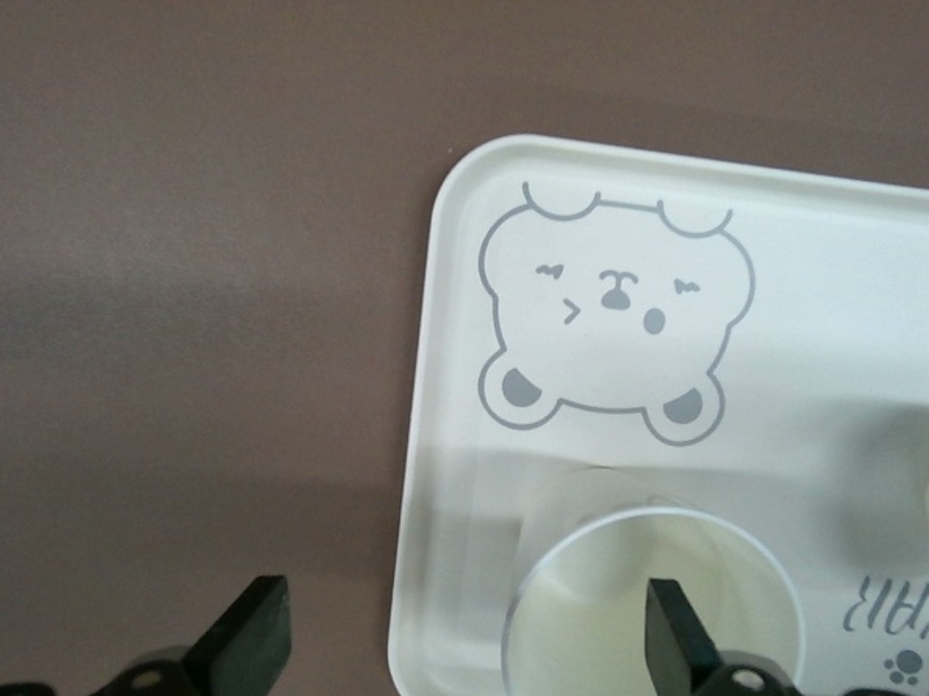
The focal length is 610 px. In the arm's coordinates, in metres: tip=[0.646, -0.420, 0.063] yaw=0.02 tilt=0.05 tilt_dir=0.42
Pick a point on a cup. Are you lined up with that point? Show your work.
Cup: at (588, 676)
Spot straight below the gripper: (470, 535)
Gap right in the picture ≈ 0.037 m
Gap up in the picture ≈ -0.036 m
Picture right, in the arm's axes = (cos(yaw), sin(yaw)) = (cos(0.02), sin(0.02)) = (1.000, 0.020)
Picture up, in the arm's axes = (-sin(yaw), cos(yaw)) = (-0.020, 1.000)
Move = gap right * picture right + gap up * picture up = 0.037 * (1.000, 0.020) + (-0.036) * (-0.020, 1.000) = (0.038, -0.035) m
Target = tip + move = (0.646, -0.420) + (0.038, -0.035) = (0.684, -0.455) m
Length of the move = sqrt(0.038^2 + (-0.035)^2) = 0.052 m
Lined up (within 0.02 m)? 0.052 >= 0.02, so no
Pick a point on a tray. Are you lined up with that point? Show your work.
Tray: at (767, 343)
Spot straight below the gripper: (470, 535)
Gap right in the picture ≈ 0.113 m
Gap up in the picture ≈ 0.071 m
Picture right, in the arm's axes = (cos(yaw), sin(yaw)) = (cos(0.02), sin(0.02)) = (1.000, 0.020)
Picture up, in the arm's axes = (-sin(yaw), cos(yaw)) = (-0.020, 1.000)
Move = gap right * picture right + gap up * picture up = 0.113 * (1.000, 0.020) + 0.071 * (-0.020, 1.000) = (0.112, 0.073) m
Target = tip + move = (0.646, -0.420) + (0.112, 0.073) = (0.758, -0.347) m
Length of the move = sqrt(0.112^2 + 0.073^2) = 0.134 m
Lined up (within 0.02 m)? 0.134 >= 0.02, so no
